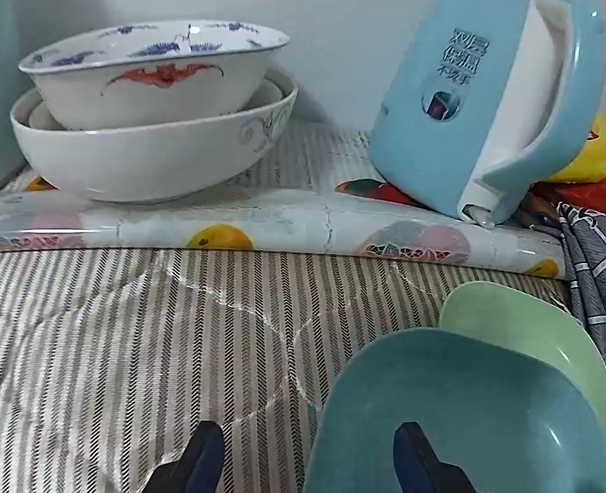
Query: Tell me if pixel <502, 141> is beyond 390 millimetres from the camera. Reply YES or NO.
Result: NO
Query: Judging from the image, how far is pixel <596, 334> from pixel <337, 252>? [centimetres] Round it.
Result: 21 centimetres
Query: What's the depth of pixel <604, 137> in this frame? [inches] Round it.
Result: 12 inches
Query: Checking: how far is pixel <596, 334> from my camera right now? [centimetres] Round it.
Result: 22 centimetres
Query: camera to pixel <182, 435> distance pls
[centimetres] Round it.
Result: 15 centimetres
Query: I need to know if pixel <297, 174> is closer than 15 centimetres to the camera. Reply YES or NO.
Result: NO
